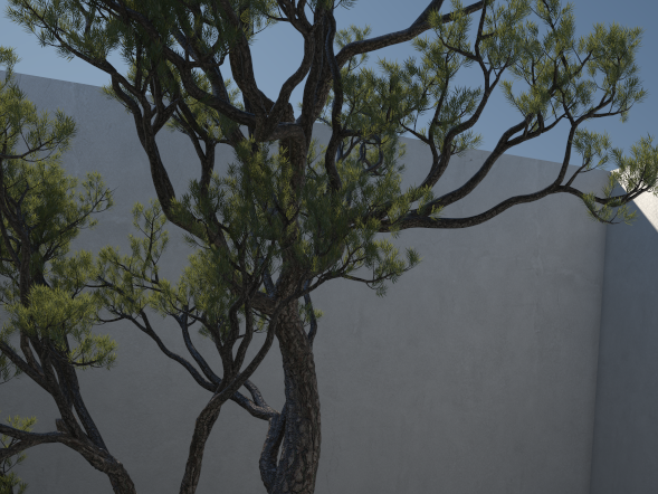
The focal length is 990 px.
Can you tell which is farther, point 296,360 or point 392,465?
point 392,465

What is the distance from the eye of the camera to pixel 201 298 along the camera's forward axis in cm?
312

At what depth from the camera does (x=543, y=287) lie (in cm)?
721

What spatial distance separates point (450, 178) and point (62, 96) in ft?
8.53

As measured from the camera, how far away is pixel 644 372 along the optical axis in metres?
6.72

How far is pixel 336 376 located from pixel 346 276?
3.88 m

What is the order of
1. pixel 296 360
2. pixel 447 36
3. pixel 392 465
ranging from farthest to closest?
1. pixel 392 465
2. pixel 296 360
3. pixel 447 36

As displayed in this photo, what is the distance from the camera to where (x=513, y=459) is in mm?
7002

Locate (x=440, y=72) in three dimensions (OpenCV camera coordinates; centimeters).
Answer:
(32, -49, 289)

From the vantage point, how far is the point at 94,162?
6.35 m

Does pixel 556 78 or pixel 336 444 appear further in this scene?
pixel 336 444

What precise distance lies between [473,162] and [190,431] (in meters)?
2.74

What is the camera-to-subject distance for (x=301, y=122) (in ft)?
10.4

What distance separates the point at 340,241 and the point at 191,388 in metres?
3.76

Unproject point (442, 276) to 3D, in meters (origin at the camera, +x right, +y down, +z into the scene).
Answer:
(0.80, 0.20, 6.97)

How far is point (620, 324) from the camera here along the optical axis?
7072 mm

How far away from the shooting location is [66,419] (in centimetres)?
299

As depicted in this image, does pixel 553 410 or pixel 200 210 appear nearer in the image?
pixel 200 210

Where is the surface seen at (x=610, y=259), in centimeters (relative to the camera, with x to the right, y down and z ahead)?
(210, 8, 731)

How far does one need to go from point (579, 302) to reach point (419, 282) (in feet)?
4.28

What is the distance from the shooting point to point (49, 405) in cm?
610

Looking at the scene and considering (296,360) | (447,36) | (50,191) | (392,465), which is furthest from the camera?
(392,465)

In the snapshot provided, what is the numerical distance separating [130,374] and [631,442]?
346 cm
